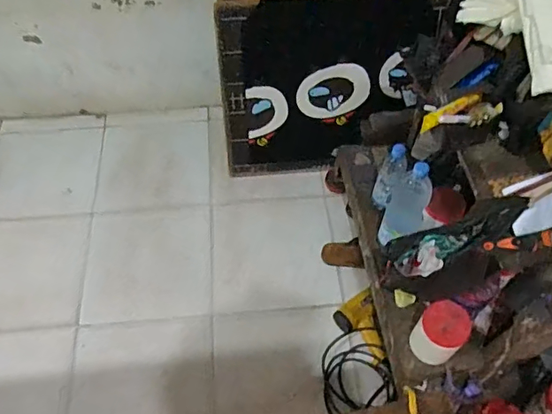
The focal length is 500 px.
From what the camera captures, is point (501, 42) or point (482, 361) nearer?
point (501, 42)

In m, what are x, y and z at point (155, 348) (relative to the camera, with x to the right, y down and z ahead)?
(-0.362, 0.425, 1.483)

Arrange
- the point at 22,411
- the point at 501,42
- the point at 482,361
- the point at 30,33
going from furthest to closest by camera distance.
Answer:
the point at 30,33, the point at 22,411, the point at 482,361, the point at 501,42

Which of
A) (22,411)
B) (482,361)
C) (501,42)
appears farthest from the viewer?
(22,411)

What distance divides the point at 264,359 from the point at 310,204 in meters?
0.588

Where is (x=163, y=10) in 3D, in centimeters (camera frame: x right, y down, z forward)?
(-37.1, -64.7, 162.8)

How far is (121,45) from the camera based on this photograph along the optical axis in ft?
5.729

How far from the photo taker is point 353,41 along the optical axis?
159.1 centimetres

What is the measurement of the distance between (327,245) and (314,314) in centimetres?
23.6

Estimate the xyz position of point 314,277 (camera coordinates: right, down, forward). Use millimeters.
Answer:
(128, 233, 1642)

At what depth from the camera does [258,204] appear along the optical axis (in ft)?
5.909

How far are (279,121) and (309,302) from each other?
615 mm

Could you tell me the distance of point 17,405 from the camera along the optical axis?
137.6cm

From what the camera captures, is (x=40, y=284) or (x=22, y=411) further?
(x=40, y=284)

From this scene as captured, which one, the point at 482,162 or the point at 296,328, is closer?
the point at 482,162

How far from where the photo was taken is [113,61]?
179.3 centimetres

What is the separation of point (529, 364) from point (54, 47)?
1733 mm

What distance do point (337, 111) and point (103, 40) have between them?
2.776 ft

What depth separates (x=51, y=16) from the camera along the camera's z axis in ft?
5.325

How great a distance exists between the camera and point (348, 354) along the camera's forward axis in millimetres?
1447

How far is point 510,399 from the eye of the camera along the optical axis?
1203 mm

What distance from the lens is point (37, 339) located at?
1.479m

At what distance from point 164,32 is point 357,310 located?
112.3 centimetres
